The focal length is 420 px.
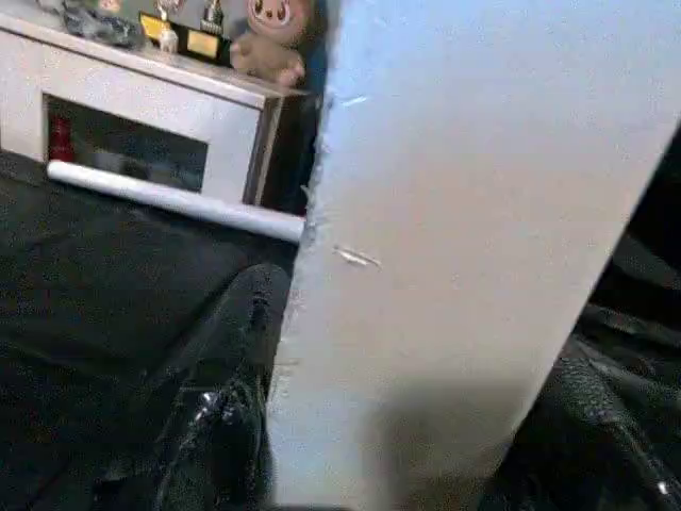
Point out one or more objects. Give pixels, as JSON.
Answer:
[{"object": "plush toy", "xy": [280, 36]}]

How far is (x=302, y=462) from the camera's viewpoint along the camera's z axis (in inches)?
2.86
